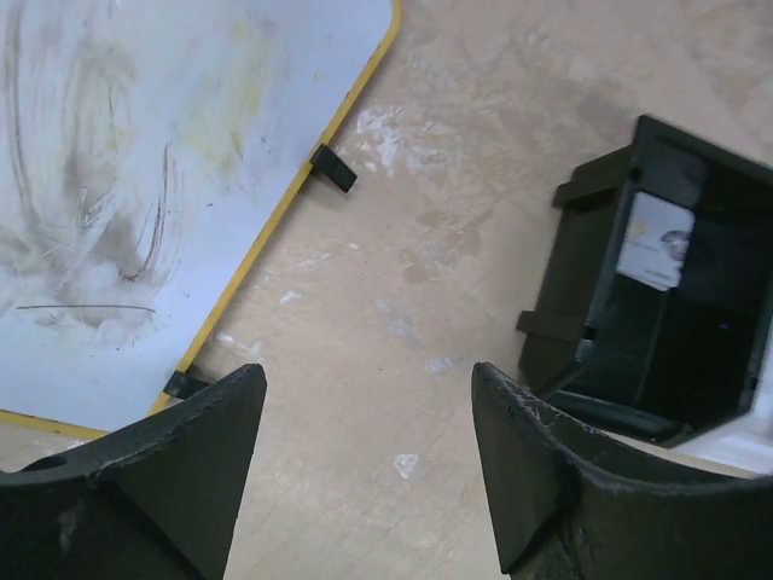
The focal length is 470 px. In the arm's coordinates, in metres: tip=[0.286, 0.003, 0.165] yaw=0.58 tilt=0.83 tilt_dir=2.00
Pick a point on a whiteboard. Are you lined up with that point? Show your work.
Whiteboard: pixel (164, 123)
Where the gripper would land if lowered straight down: (337, 329)
Offset right in the image ≈ -0.086 m
Offset up in the image ≈ 0.103 m
Image right, in the arm's axes = (cos(yaw), sin(yaw)) = (cos(0.58), sin(0.58)) = (0.836, 0.548)
Image up, in the arm's axes = (-sin(yaw), cos(yaw)) = (-0.548, 0.836)
Move = offset right · image right + offset up · image up = -0.086 · (0.836, 0.548) + 0.103 · (-0.548, 0.836) = (-0.128, 0.039) m
Goal = tip + move = (0.286, 0.003) + (-0.128, 0.039) = (0.158, 0.042) m
Distance to move = √((-0.128)² + 0.039²) = 0.134 m
Lined up (within 0.02 m)? 0.134 ≥ 0.02, so no
